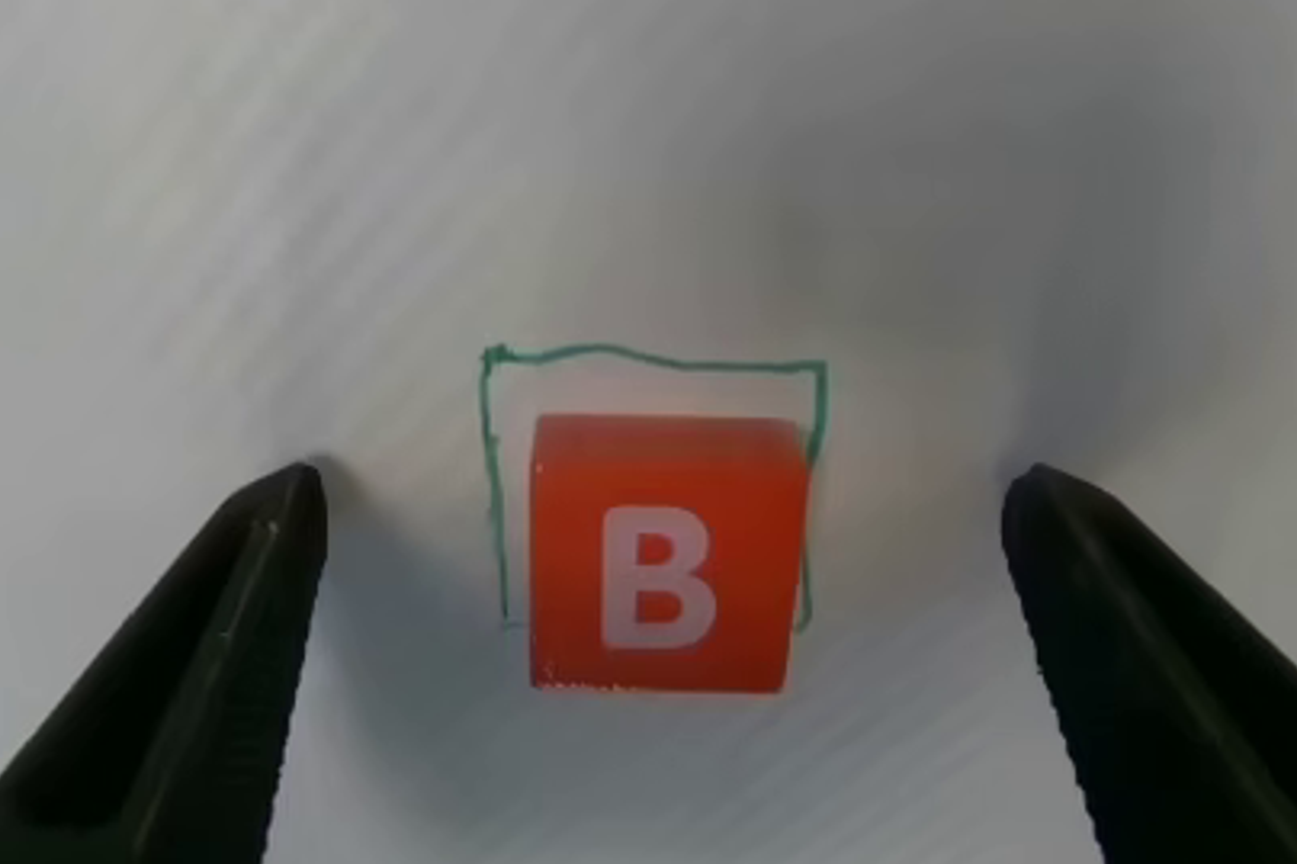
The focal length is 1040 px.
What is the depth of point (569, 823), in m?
0.149
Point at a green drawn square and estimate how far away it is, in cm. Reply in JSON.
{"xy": [499, 354], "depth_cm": 12.0}
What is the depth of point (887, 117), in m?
0.109
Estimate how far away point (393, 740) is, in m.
0.143
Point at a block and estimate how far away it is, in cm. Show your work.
Position in the image: (669, 496)
Endpoints: (532, 550), (802, 556)
Size in pixels = √((802 - 532)² + (556 - 550)²) = 270 px
True size ≈ 3.0 cm
Distance from the camera = focal length · true size / size in pixels = 1040 · 3.0 / 270 = 11.6 cm
